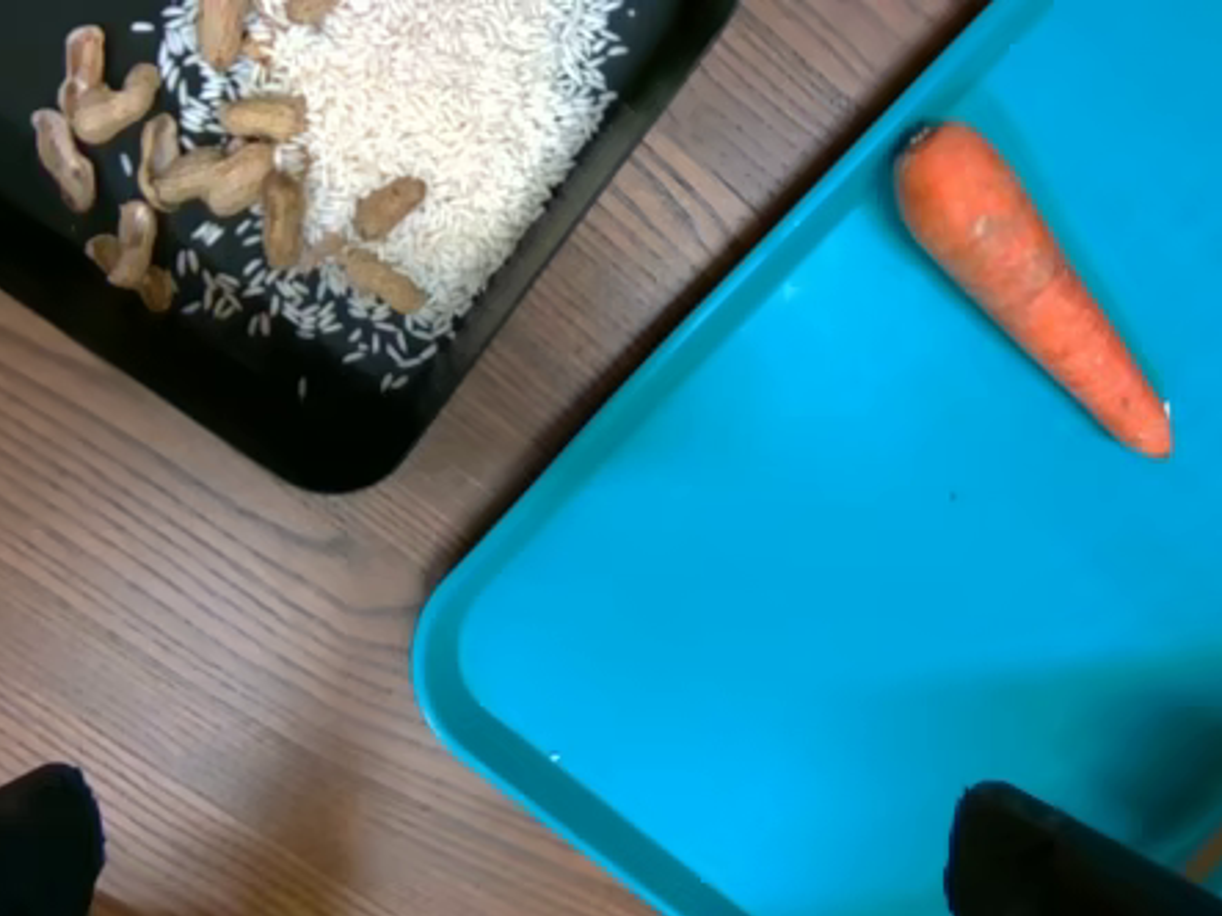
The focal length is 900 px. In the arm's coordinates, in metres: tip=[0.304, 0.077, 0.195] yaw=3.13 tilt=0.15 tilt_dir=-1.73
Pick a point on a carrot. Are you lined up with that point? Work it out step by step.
Carrot: pixel (975, 222)
Going straight down, the gripper lands at: (510, 415)
Gap right in the image ≈ 0.124 m
Gap up in the image ≈ 0.061 m
Image right, in the arm's axes = (cos(yaw), sin(yaw)) = (cos(3.13), sin(3.13)) = (-1.000, 0.012)
Image up, in the arm's axes = (-sin(yaw), cos(yaw)) = (-0.012, -1.000)
Move = gap right × image right + gap up × image up = 0.124 × (-1.000, 0.012) + 0.061 × (-0.012, -1.000) = (-0.125, -0.060) m
Goal = tip + move = (0.304, 0.077) + (-0.125, -0.060) = (0.179, 0.017) m
Length of the move = √((-0.125)² + (-0.060)²) = 0.139 m
Lined up (within 0.02 m)? 0.139 ≥ 0.02, so no
